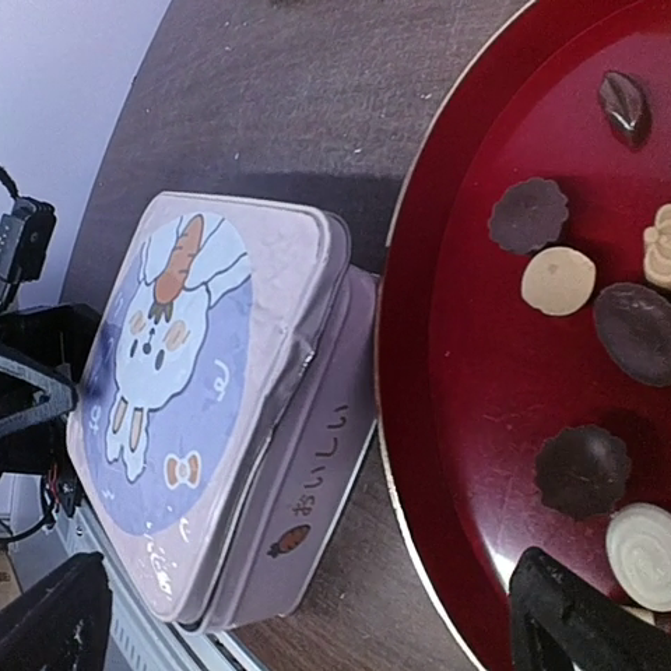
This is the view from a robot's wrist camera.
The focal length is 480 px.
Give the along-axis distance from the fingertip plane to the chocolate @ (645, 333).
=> 41 mm
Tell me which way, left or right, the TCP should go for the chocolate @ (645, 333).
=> right
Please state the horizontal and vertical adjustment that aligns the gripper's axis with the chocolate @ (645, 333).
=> right 98 mm / up 41 mm
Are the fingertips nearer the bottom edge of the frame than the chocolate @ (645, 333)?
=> yes
